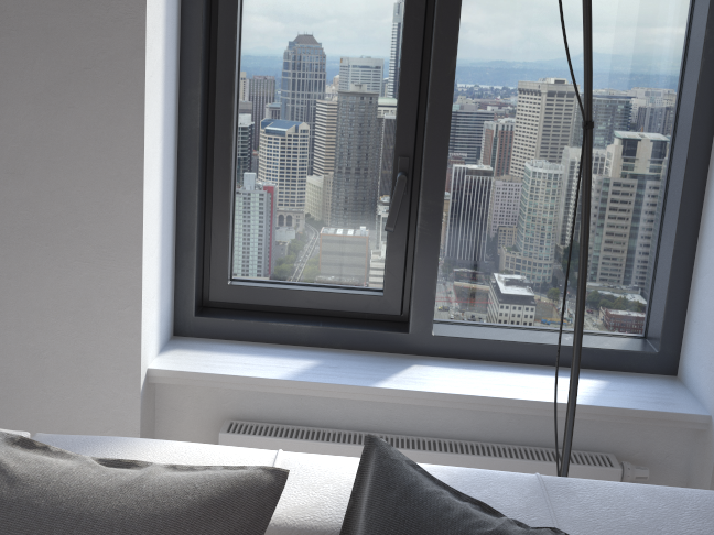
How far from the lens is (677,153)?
2.51 m

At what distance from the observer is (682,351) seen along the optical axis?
2.51 m

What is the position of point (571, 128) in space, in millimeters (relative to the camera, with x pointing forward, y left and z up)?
(2546, -542, 353)

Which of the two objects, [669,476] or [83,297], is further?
[669,476]

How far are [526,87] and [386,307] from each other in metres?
0.67

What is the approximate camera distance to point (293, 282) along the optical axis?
2.66 meters

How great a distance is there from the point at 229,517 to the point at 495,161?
155cm

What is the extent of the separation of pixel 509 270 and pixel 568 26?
631 millimetres

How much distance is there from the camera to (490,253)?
262 centimetres

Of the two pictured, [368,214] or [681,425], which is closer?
[681,425]

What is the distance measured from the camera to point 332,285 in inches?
105

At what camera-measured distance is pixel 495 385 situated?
236 centimetres

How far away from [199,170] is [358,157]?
16.4 inches

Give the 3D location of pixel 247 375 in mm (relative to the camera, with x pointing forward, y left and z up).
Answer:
(2297, 260, -257)

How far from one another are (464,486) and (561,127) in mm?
1318

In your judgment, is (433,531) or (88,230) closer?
(433,531)

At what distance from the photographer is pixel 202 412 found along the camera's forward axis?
7.92ft

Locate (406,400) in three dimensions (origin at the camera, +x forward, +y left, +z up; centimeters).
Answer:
(230, -11, -31)

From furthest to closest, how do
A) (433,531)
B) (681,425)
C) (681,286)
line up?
(681,286), (681,425), (433,531)

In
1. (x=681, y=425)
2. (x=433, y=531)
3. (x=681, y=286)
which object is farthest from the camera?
(x=681, y=286)

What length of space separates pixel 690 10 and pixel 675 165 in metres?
0.38

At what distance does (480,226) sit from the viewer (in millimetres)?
2607

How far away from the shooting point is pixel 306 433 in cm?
236
